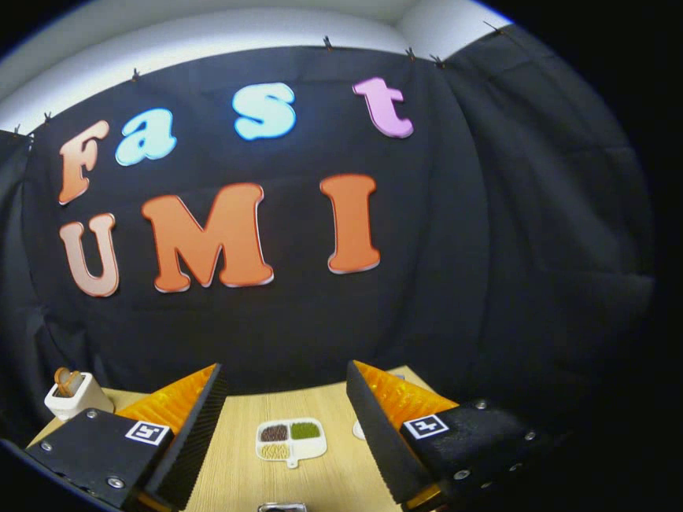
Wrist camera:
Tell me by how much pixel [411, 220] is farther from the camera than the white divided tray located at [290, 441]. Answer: 321mm more distance.
